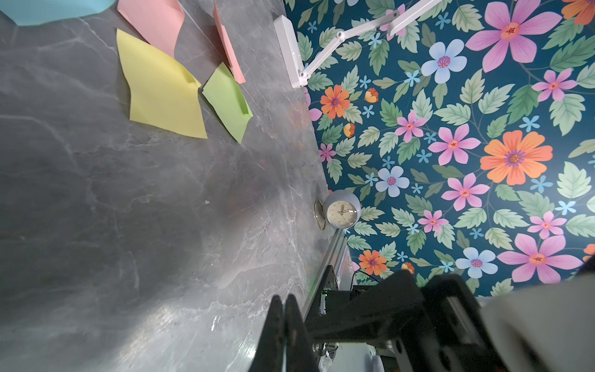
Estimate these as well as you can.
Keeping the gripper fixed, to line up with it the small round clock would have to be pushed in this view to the left.
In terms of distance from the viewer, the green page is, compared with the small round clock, closer.
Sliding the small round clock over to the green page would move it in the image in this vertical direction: up.
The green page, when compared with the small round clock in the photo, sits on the left.
